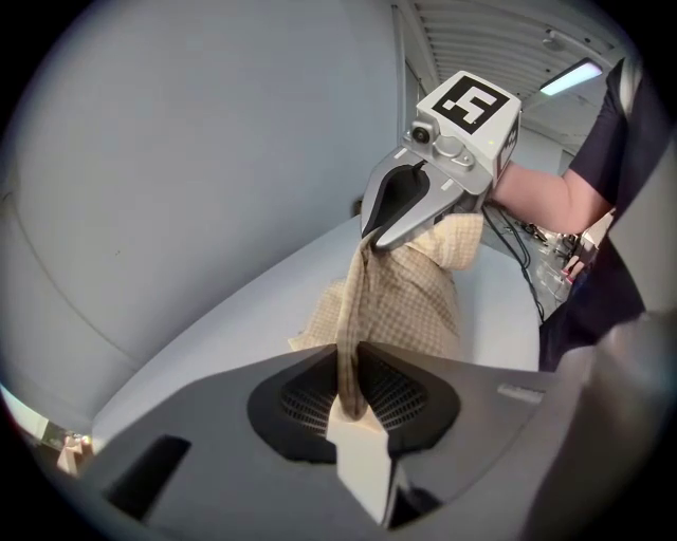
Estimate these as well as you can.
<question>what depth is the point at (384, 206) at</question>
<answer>around 6.6 in</answer>
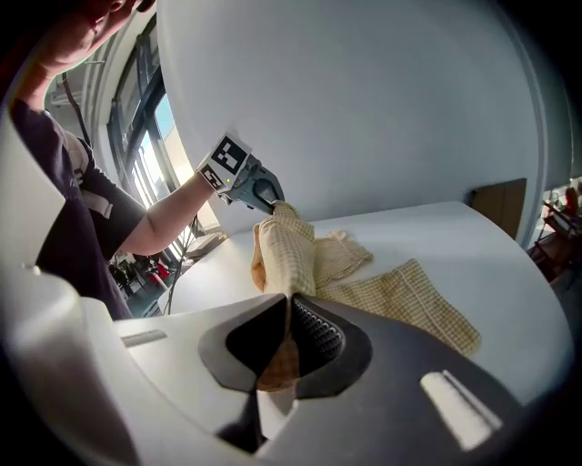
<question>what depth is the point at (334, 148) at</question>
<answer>around 19.3 in</answer>
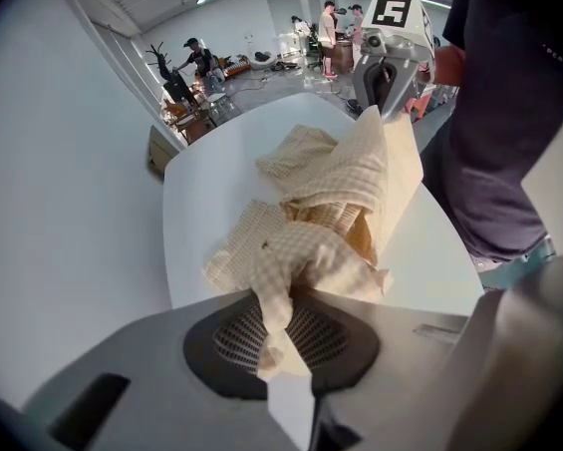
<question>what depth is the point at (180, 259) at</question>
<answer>around 11.7 in</answer>
